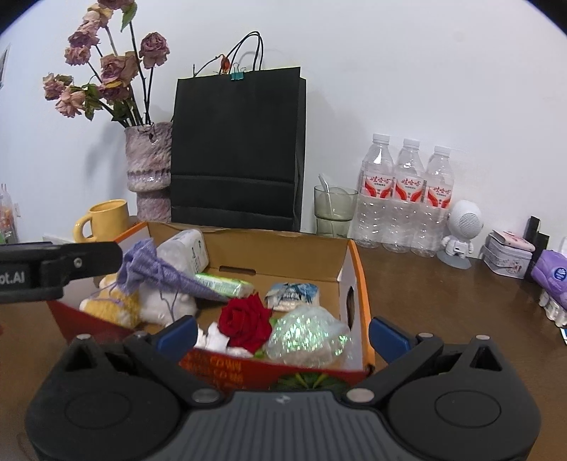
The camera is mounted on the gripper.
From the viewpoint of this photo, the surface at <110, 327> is 17.9 cm away.
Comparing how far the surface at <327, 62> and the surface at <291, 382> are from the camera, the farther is the surface at <327, 62>.
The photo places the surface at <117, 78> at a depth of 32.5 cm.
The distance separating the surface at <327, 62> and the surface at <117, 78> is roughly 40.6 cm.
